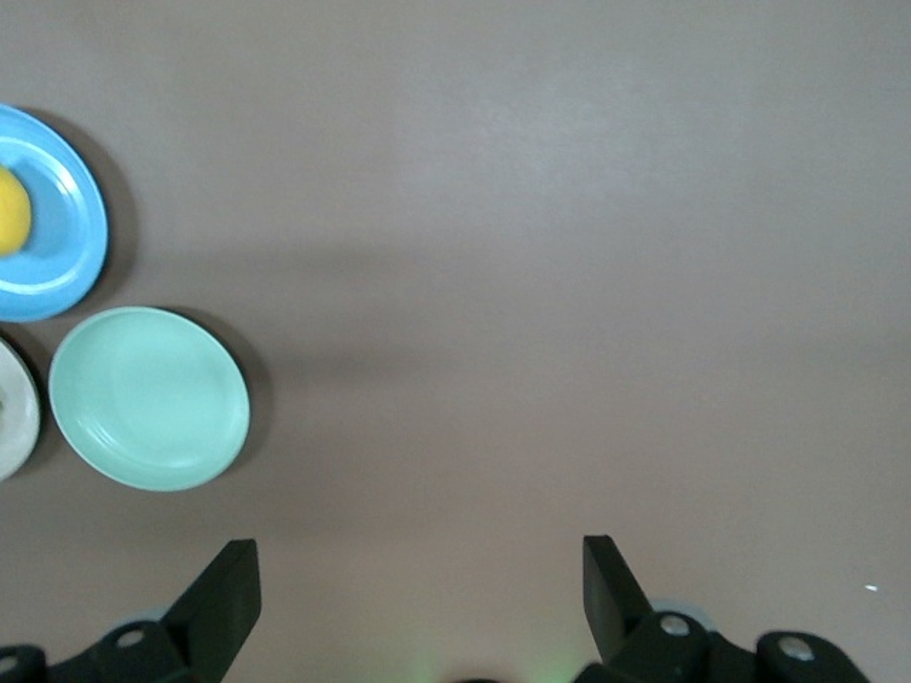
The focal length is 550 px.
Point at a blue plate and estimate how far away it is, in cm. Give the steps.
Location: (67, 235)
Endpoints: (54, 131), (54, 315)
Apparent span = 315 − 131 = 184 px
Actual span ≈ 16.8 cm
Distance from the camera = focal length × actual span ÷ apparent span = 550 × 16.8 ÷ 184 = 50.2 cm
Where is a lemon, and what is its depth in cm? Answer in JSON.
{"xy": [9, 214], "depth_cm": 47.8}
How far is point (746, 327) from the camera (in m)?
0.570
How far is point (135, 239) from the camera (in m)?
0.532
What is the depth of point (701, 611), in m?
0.668
